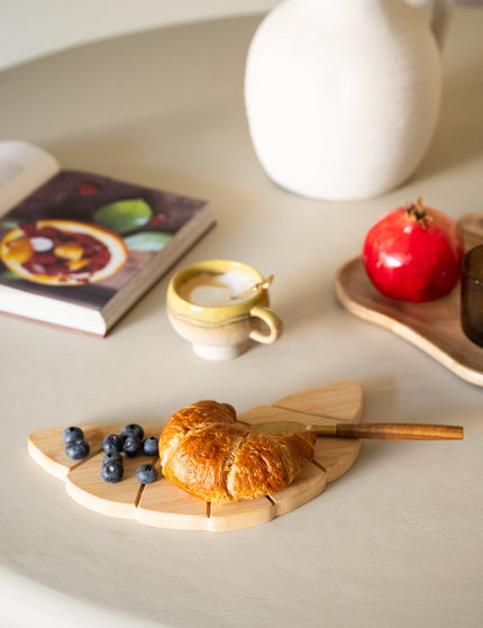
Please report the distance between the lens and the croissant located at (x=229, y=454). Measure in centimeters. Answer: 107.3
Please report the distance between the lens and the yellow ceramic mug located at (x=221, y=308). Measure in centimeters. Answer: 122.5
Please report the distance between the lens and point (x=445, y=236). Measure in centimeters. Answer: 129.8
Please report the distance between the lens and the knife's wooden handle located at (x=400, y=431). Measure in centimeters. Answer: 114.9
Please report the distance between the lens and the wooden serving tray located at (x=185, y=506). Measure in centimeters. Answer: 108.1
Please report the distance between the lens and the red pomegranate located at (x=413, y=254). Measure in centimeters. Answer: 129.3
